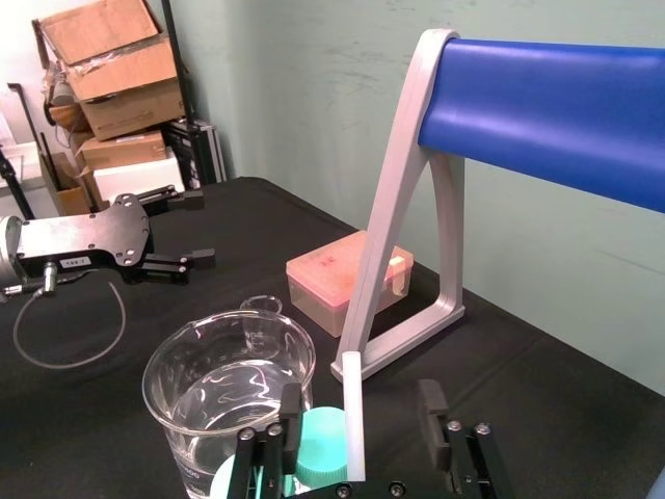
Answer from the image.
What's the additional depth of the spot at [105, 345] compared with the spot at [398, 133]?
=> Approximately 5.1 inches.
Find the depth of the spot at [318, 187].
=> The camera is 46.6 inches from the spot at [318, 187].
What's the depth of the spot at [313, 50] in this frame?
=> The camera is 38.8 inches from the spot at [313, 50].
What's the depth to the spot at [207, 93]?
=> Estimated at 63.4 inches.
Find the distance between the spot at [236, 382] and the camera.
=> Maybe 10.8 inches.
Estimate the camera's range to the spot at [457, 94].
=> The depth is 10.2 inches.
